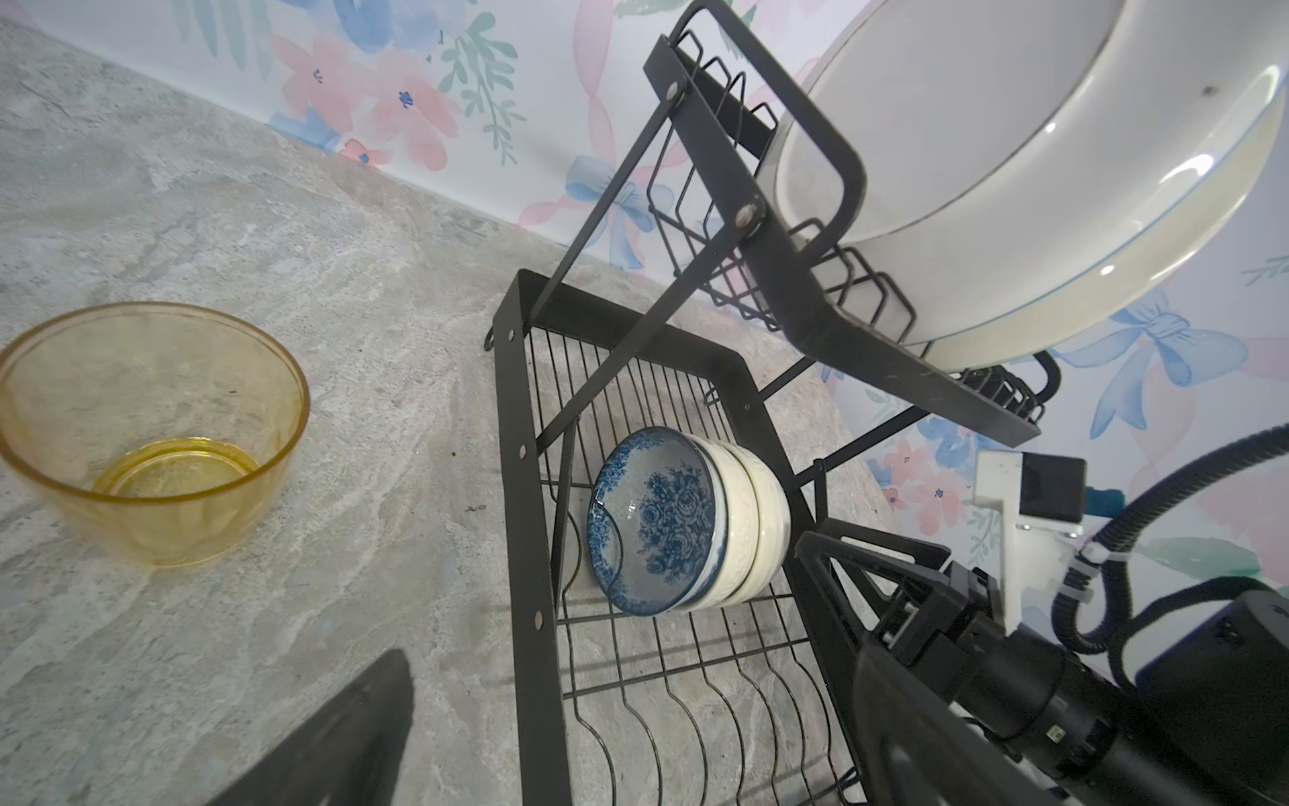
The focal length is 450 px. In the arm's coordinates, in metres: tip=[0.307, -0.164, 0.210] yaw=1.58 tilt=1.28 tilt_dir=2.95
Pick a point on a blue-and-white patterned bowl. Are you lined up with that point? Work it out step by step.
Blue-and-white patterned bowl: at (655, 522)
Where the gripper would land, going straight down: (398, 785)
Error right in the picture ~ 0.127 m
Error up in the picture ~ 0.150 m
Picture right, in the arm's axes = (cos(yaw), sin(yaw)) = (cos(1.58), sin(1.58)) = (-0.009, 1.000)
Picture up, in the arm's axes = (-sin(yaw), cos(yaw)) = (-1.000, -0.009)
Move = error right * picture right + error up * picture up = 0.127 * (-0.009, 1.000) + 0.150 * (-1.000, -0.009) = (-0.151, 0.126) m
New position = tip + move = (0.307, -0.164) + (-0.151, 0.126) = (0.156, -0.038) m
Distance to move = sqrt((-0.151)**2 + 0.126**2) = 0.197 m
Lined up (within 0.02 m)? 0.197 >= 0.02, so no
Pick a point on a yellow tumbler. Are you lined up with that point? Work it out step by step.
Yellow tumbler: at (153, 432)
Where the gripper would land, going straight down: (398, 785)
Error right in the picture ~ -0.163 m
Error up in the picture ~ 0.128 m
Picture right, in the arm's axes = (cos(yaw), sin(yaw)) = (cos(1.58), sin(1.58)) = (-0.009, 1.000)
Picture up, in the arm's axes = (-sin(yaw), cos(yaw)) = (-1.000, -0.009)
Move = error right * picture right + error up * picture up = -0.163 * (-0.009, 1.000) + 0.128 * (-1.000, -0.009) = (-0.127, -0.164) m
New position = tip + move = (0.307, -0.164) + (-0.127, -0.164) = (0.180, -0.328) m
Distance to move = sqrt((-0.127)**2 + (-0.164)**2) = 0.207 m
Lined up (within 0.02 m)? 0.207 >= 0.02, so no
